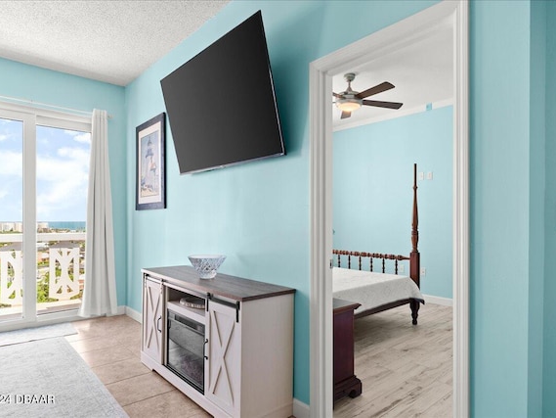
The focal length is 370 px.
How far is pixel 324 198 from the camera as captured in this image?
2.07 meters

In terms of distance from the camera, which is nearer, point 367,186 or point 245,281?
point 245,281

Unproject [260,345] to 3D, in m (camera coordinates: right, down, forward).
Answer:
(-0.09, 0.73, 2.02)

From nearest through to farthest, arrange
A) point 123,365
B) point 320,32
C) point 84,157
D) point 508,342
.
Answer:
point 508,342
point 320,32
point 123,365
point 84,157

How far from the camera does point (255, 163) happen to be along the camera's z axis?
2.54 m

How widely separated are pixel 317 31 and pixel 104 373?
2.72 metres

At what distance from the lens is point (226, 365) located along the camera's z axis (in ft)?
6.69

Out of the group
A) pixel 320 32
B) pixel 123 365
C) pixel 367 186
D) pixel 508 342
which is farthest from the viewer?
pixel 367 186

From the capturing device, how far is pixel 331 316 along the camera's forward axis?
208cm

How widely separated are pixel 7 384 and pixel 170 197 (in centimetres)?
187

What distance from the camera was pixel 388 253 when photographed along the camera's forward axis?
5418 millimetres

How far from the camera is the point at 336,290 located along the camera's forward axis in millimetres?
3307

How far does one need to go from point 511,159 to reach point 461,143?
18cm

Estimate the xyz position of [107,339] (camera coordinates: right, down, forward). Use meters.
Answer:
(-1.58, 1.21, 3.54)

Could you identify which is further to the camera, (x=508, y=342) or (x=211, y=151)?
(x=211, y=151)

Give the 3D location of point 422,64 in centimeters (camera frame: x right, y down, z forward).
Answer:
(140, -139, 357)

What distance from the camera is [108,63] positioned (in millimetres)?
3866

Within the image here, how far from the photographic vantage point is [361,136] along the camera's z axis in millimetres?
5759

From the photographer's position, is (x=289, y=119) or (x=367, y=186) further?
(x=367, y=186)

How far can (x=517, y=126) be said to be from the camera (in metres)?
1.29

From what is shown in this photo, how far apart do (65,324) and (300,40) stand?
3.75 m

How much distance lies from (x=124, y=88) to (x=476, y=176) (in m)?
4.33

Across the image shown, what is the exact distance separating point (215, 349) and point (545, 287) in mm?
1632
